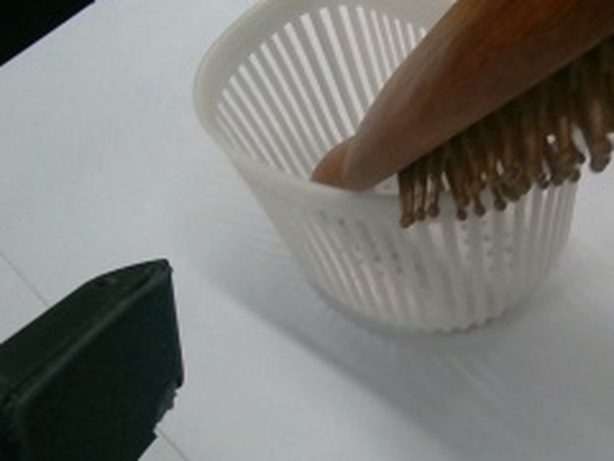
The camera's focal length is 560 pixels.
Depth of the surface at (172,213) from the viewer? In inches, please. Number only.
12.4

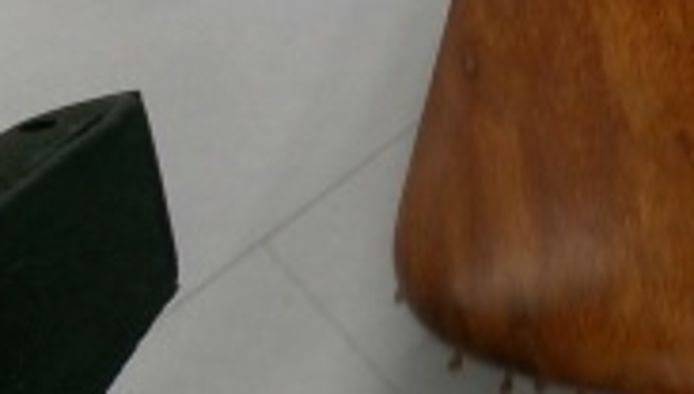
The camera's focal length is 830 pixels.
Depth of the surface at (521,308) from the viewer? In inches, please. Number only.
5.4

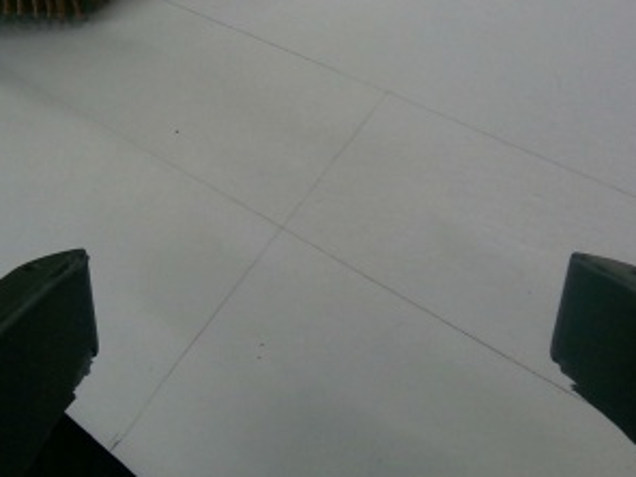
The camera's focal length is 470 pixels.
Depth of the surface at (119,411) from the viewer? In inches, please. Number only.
6.5

